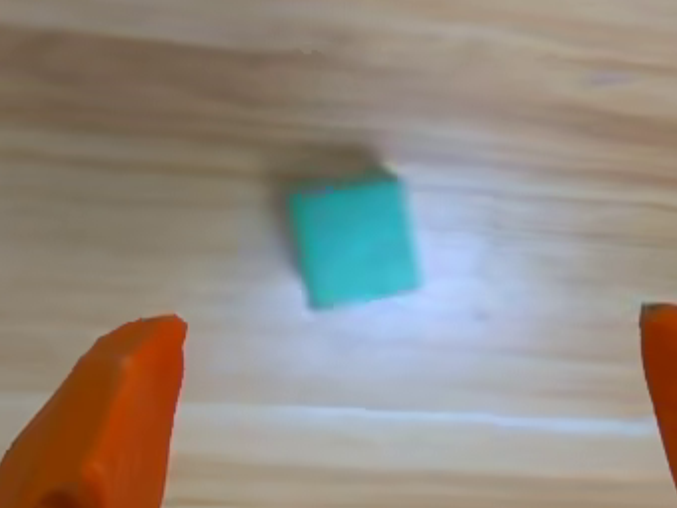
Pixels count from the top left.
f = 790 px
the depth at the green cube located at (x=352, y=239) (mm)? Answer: 272 millimeters
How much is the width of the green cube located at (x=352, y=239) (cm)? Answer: 4.2 centimeters
